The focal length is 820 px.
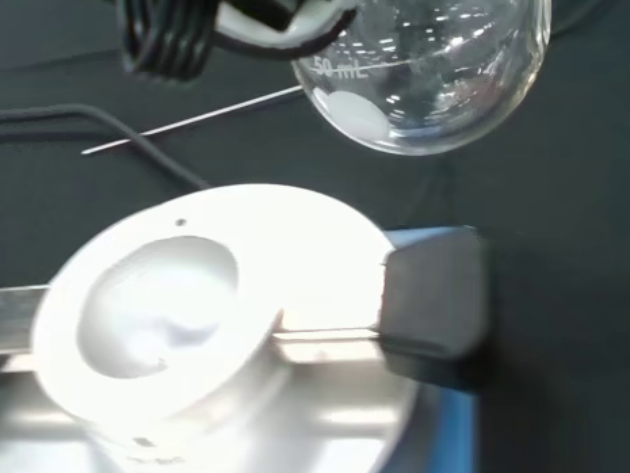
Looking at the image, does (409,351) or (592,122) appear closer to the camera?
(409,351)

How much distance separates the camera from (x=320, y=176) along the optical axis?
0.430 meters

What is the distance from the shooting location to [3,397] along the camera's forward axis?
272 millimetres

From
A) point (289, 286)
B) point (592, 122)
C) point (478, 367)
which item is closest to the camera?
point (478, 367)

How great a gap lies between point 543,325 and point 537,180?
8.2cm

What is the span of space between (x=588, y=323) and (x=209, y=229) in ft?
0.549

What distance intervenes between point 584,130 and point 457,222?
81 mm

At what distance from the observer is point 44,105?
0.538m

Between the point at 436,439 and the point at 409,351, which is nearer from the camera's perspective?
the point at 409,351

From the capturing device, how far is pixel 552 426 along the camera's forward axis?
311 mm

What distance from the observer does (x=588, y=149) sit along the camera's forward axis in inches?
15.51

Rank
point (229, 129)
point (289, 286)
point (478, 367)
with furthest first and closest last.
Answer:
point (229, 129) → point (289, 286) → point (478, 367)

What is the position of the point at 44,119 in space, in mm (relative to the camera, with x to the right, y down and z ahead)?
(-170, -73, 526)

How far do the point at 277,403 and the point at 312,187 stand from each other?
20.3cm

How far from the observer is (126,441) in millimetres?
227

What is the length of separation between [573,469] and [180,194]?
0.815 ft

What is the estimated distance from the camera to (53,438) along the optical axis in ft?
0.847

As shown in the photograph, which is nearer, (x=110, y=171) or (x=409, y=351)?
(x=409, y=351)

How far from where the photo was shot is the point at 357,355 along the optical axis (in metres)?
0.228

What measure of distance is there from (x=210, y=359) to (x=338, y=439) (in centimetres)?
4.2

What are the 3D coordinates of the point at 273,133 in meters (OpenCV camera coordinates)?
(-0.023, -0.058, 0.462)

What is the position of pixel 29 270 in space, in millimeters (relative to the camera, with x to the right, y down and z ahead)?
(-150, 18, 443)

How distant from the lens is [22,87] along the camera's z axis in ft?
1.830
